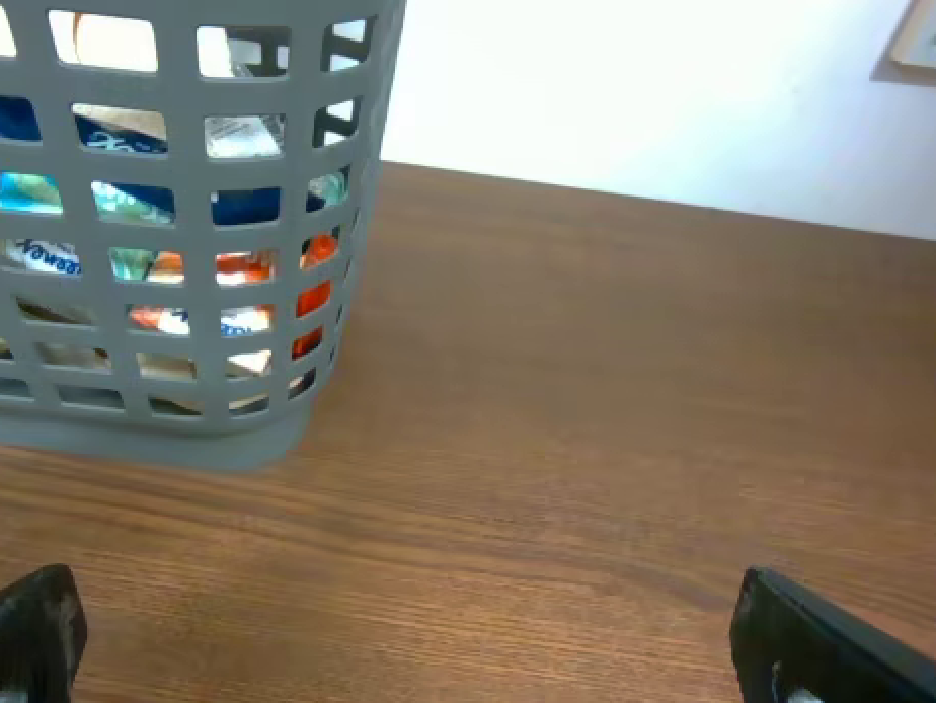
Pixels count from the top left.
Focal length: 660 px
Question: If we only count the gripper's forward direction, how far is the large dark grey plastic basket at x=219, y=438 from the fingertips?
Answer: 0.174 m.

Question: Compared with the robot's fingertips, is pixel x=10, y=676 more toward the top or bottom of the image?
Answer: Bottom.

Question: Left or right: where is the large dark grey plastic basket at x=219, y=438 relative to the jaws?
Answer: Left.

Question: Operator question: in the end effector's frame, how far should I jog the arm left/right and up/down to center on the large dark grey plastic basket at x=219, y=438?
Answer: 0.084 m left; 0.080 m down.

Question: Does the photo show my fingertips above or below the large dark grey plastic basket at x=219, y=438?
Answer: Below.

